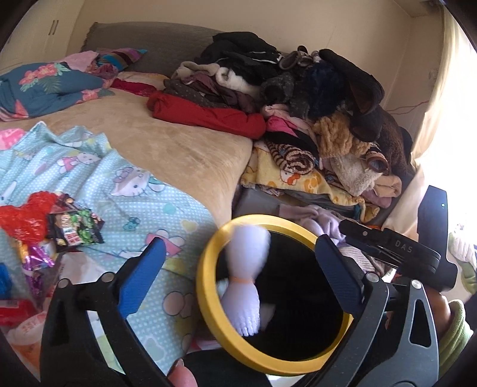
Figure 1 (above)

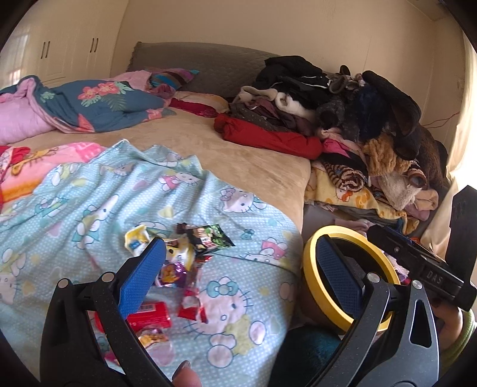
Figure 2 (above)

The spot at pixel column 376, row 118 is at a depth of 67cm.
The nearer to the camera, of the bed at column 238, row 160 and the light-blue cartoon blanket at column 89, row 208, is the light-blue cartoon blanket.
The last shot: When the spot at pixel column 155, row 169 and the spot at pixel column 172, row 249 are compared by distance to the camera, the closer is the spot at pixel column 172, row 249.
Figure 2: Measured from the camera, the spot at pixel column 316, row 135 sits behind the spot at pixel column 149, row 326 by 74cm.
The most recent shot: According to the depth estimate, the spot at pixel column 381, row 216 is 76cm from the camera.
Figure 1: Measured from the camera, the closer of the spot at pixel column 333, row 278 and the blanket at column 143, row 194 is the spot at pixel column 333, row 278.
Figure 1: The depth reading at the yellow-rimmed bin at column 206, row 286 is 17cm.
